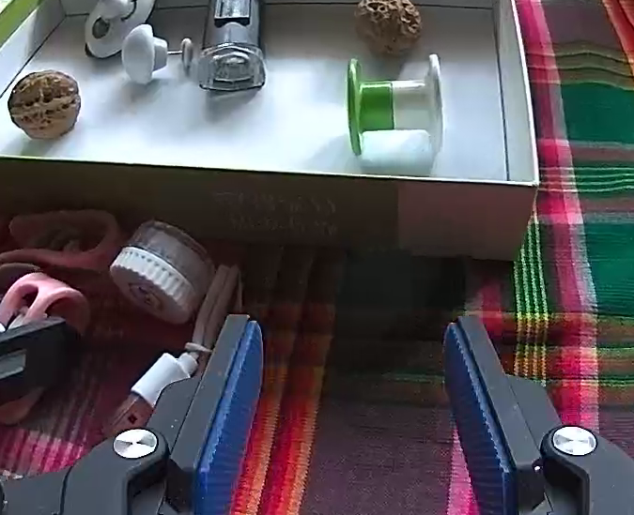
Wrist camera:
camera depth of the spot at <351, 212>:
6.4 in
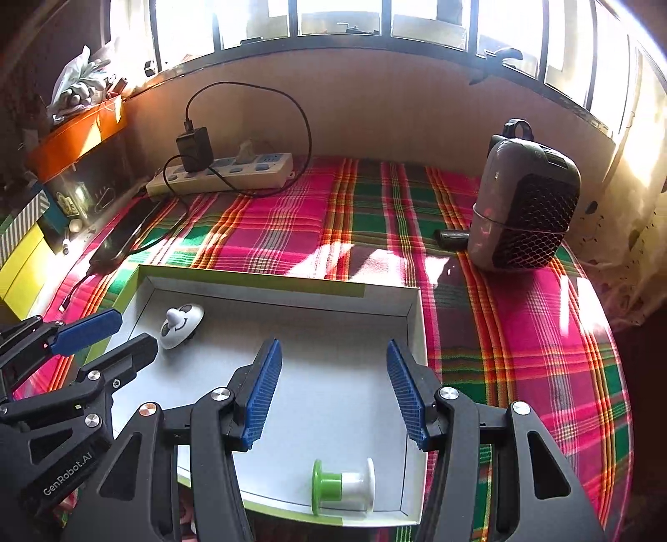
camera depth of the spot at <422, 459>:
3.9 in
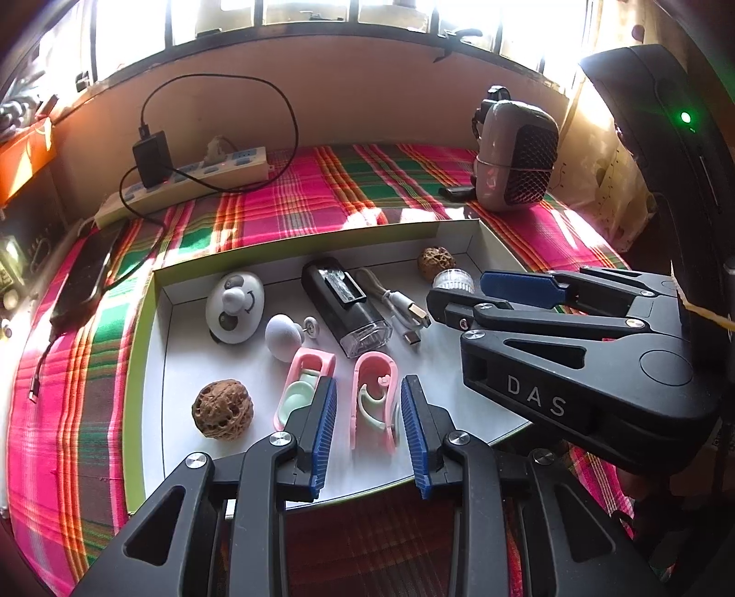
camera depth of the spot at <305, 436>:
3.1 in
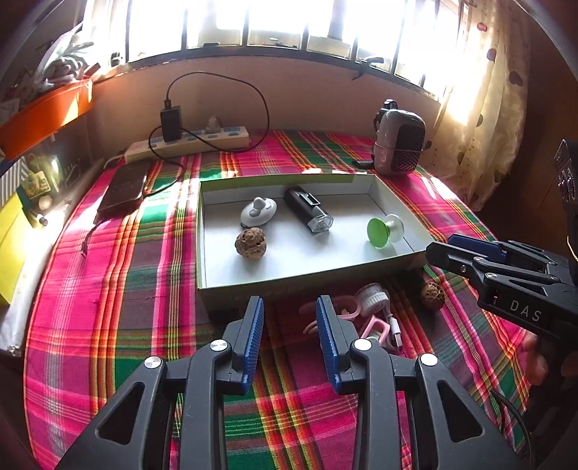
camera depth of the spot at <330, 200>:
11.5 in
